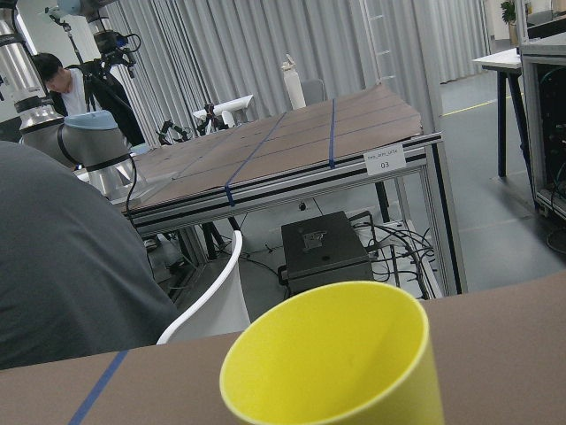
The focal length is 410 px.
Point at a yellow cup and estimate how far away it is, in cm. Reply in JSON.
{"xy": [336, 368], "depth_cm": 19.8}
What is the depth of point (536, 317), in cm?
25.0
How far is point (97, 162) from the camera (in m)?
1.094
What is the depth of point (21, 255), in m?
0.566
